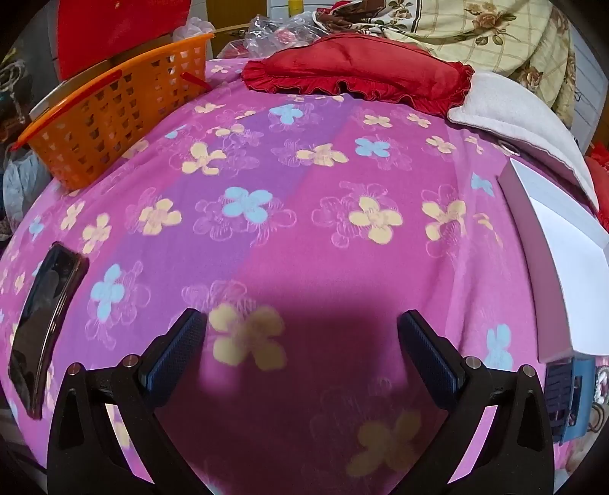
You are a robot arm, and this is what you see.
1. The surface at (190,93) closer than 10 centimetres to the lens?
No.
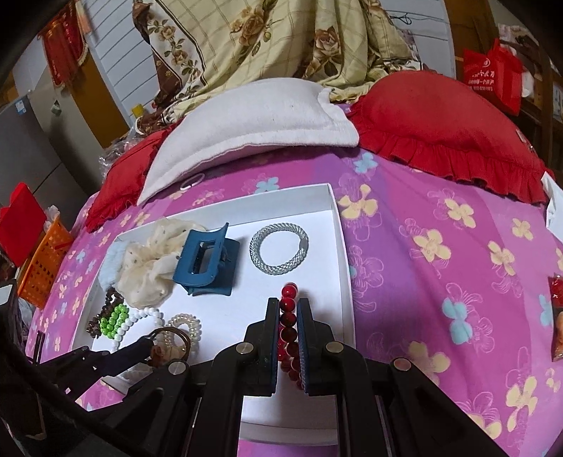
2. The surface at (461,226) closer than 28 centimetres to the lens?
Yes.
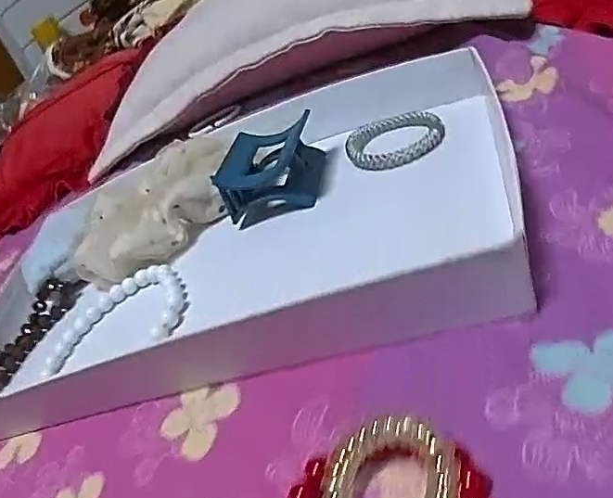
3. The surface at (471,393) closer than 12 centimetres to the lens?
No.
